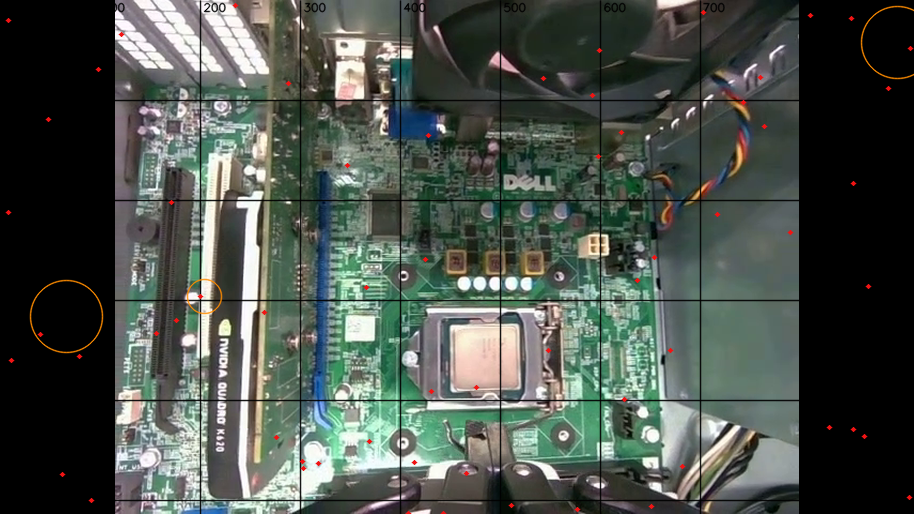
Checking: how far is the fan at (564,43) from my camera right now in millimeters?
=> Around 116 millimeters.
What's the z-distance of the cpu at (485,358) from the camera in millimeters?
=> 193 millimeters from the camera.
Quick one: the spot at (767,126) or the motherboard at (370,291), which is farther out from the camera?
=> The motherboard at (370,291) sits farther back.
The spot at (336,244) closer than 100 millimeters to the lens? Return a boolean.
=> False
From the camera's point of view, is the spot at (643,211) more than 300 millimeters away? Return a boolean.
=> False
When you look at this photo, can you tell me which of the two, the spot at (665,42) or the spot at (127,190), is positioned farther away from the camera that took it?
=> the spot at (127,190)
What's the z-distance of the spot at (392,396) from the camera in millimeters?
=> I'd estimate 192 millimeters.
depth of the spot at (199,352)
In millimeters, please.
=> It's roughly 168 millimeters from the lens.
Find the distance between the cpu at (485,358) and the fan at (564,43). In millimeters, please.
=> About 130 millimeters, straight-line.
